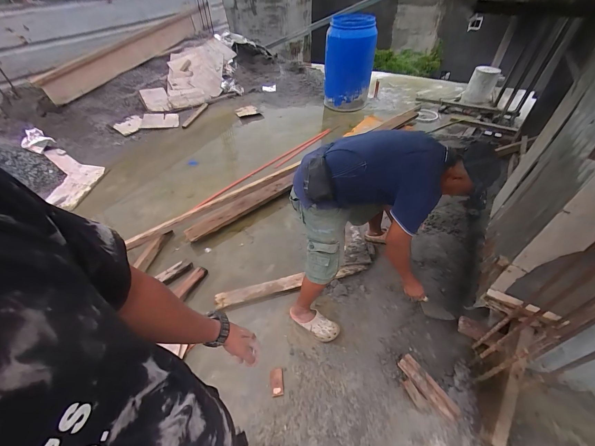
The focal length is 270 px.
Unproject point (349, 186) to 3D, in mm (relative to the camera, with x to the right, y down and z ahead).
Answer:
(199, -142, 1028)

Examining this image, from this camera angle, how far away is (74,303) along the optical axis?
197mm

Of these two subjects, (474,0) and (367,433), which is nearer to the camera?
(367,433)

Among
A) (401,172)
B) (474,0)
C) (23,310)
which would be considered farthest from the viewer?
(474,0)

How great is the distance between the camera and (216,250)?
1803mm

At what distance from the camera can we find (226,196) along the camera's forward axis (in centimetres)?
204.6

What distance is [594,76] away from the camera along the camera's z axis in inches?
40.69

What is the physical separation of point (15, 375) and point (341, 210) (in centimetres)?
113.8

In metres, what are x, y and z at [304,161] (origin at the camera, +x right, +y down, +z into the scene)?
(0.031, -0.267, 1.162)

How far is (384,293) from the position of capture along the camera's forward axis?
4.998 feet

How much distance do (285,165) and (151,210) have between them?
1104mm

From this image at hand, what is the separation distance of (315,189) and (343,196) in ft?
0.39

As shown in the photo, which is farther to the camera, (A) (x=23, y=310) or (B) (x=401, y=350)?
(B) (x=401, y=350)

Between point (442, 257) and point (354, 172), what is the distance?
94.7 centimetres

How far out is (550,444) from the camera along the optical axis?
1032 millimetres

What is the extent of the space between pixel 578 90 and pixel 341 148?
3.599 ft

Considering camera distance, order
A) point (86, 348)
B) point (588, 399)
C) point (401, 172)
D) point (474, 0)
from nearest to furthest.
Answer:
point (86, 348)
point (401, 172)
point (588, 399)
point (474, 0)

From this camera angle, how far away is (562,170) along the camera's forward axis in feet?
3.49

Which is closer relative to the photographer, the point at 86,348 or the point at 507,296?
the point at 86,348

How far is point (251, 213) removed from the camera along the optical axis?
77.40 inches

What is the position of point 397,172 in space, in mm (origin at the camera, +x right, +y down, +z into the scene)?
(360, -182, 961)

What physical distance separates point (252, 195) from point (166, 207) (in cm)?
67.6

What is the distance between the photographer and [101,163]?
230.8 cm
